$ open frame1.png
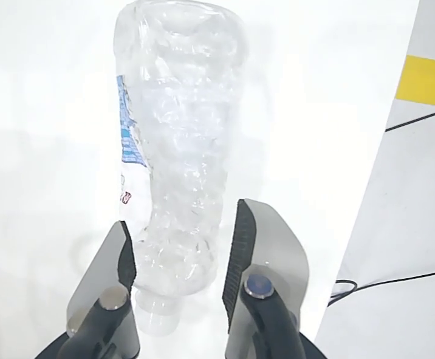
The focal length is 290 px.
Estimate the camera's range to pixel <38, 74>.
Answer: roughly 18.2 cm
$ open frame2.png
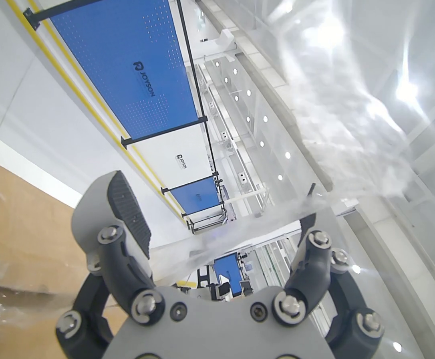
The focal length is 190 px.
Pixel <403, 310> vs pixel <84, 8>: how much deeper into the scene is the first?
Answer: roughly 326.2 cm
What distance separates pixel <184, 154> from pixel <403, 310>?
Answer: roughly 702.9 cm
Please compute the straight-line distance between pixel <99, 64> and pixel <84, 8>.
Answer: roughly 45.1 cm
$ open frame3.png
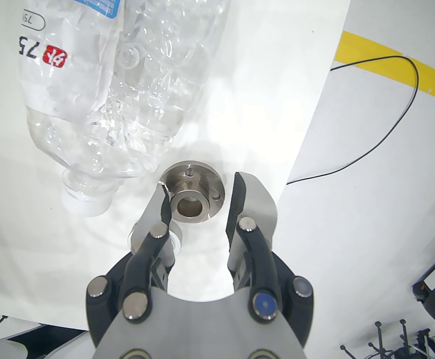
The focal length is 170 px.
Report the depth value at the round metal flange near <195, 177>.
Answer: roughly 12.3 cm
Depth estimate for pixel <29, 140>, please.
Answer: roughly 11.4 cm
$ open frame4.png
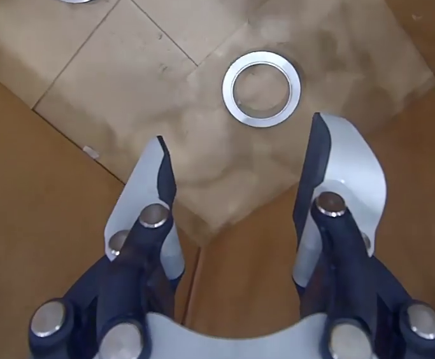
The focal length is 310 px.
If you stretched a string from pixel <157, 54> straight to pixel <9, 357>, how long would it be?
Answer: roughly 17.1 cm
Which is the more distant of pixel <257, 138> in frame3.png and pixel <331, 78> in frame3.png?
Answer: pixel <331, 78> in frame3.png
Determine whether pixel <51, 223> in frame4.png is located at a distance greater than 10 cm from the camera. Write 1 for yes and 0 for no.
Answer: 1
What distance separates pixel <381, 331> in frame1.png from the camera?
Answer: roughly 82.0 cm
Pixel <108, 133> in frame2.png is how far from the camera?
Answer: roughly 218.2 cm
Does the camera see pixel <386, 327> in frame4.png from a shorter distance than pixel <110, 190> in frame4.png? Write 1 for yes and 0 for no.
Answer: 1
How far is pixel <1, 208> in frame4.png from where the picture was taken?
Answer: roughly 18.4 cm
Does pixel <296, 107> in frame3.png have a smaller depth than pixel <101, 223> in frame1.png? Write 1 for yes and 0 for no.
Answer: 1
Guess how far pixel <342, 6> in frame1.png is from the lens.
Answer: roughly 17.1 cm
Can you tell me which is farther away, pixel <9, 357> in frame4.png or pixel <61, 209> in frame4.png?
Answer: pixel <61, 209> in frame4.png
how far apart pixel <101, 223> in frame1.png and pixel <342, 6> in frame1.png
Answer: roughly 20.1 cm
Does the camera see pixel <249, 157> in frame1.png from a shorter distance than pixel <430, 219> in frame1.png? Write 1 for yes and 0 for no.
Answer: 1
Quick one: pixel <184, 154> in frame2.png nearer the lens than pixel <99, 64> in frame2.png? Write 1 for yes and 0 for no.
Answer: 0
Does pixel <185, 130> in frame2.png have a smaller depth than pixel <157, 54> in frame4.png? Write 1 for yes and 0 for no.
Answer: 0
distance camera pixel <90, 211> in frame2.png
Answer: roughly 8.2 cm
